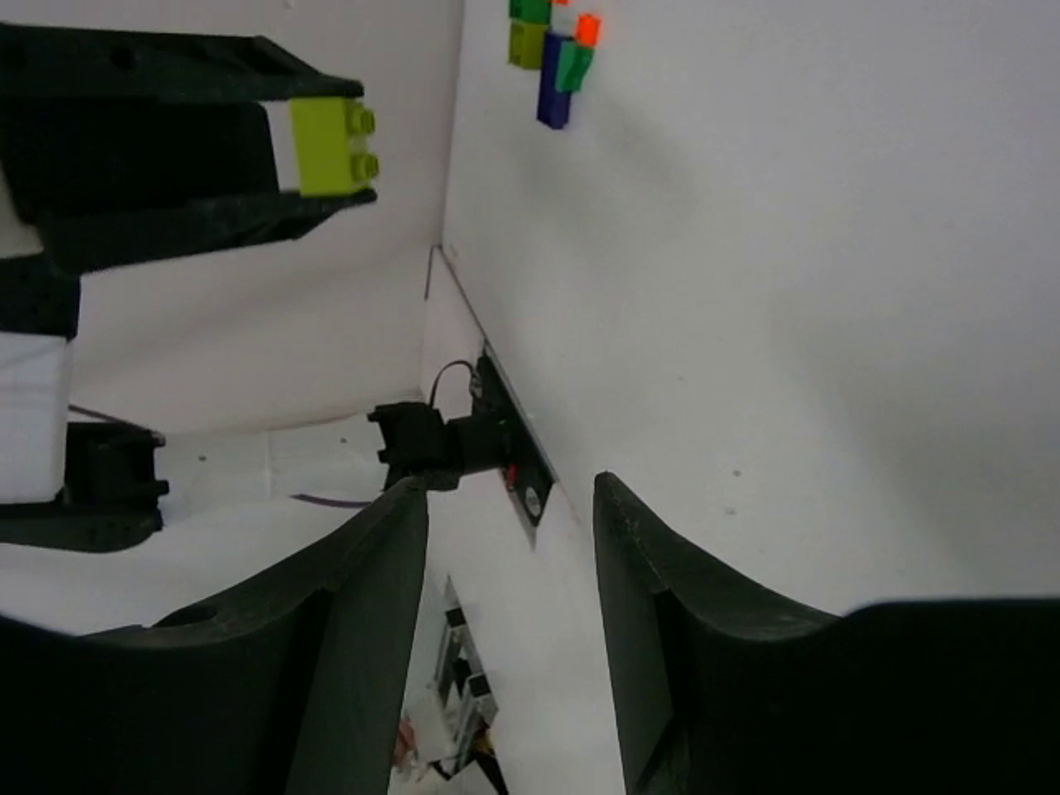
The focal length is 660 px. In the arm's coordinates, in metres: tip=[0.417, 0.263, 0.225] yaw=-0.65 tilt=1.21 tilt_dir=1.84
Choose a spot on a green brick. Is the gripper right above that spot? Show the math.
Green brick: pixel (575, 58)
Where the gripper would land: (1016, 388)
Error right in the picture ≈ -0.300 m
Error up in the picture ≈ 0.165 m
Picture right, in the arm's axes = (cos(yaw), sin(yaw)) = (cos(-0.65), sin(-0.65)) = (0.796, -0.605)
Picture up, in the arm's axes = (-sin(yaw), cos(yaw)) = (0.605, 0.796)
Move = error right * picture right + error up * picture up = -0.300 * (0.796, -0.605) + 0.165 * (0.605, 0.796) = (-0.139, 0.313) m
Goal = tip + move = (0.417, 0.263) + (-0.139, 0.313) = (0.278, 0.576) m
Distance to move = sqrt((-0.139)^2 + 0.313^2) = 0.342 m
Lined up (within 0.02 m)? 0.342 >= 0.02, so no
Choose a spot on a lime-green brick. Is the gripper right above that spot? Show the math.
Lime-green brick: pixel (333, 125)
Where the gripper would land: (1016, 388)
Error right in the picture ≈ -0.122 m
Error up in the picture ≈ 0.091 m
Picture right, in the arm's axes = (cos(yaw), sin(yaw)) = (cos(-0.65), sin(-0.65)) = (0.796, -0.605)
Picture up, in the arm's axes = (-sin(yaw), cos(yaw)) = (0.605, 0.796)
Move = error right * picture right + error up * picture up = -0.122 * (0.796, -0.605) + 0.091 * (0.605, 0.796) = (-0.042, 0.146) m
Goal = tip + move = (0.417, 0.263) + (-0.042, 0.146) = (0.375, 0.409) m
Distance to move = sqrt((-0.042)^2 + 0.146^2) = 0.152 m
Lined up (within 0.02 m)? 0.152 >= 0.02, so no
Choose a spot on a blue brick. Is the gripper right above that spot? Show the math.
Blue brick: pixel (554, 103)
Where the gripper would land: (1016, 388)
Error right in the picture ≈ -0.335 m
Error up in the picture ≈ 0.142 m
Picture right, in the arm's axes = (cos(yaw), sin(yaw)) = (cos(-0.65), sin(-0.65)) = (0.796, -0.605)
Picture up, in the arm's axes = (-sin(yaw), cos(yaw)) = (0.605, 0.796)
Move = error right * picture right + error up * picture up = -0.335 * (0.796, -0.605) + 0.142 * (0.605, 0.796) = (-0.181, 0.316) m
Goal = tip + move = (0.417, 0.263) + (-0.181, 0.316) = (0.236, 0.579) m
Distance to move = sqrt((-0.181)^2 + 0.316^2) = 0.364 m
Lined up (within 0.02 m)? 0.364 >= 0.02, so no
